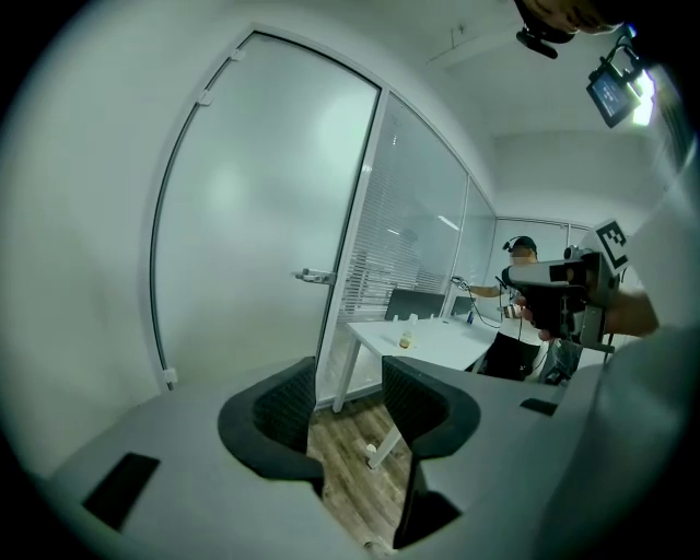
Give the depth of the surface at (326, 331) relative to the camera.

92.1 cm.

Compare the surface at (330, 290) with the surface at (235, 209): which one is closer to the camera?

The surface at (235, 209).

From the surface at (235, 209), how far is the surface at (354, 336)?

87.1 cm.

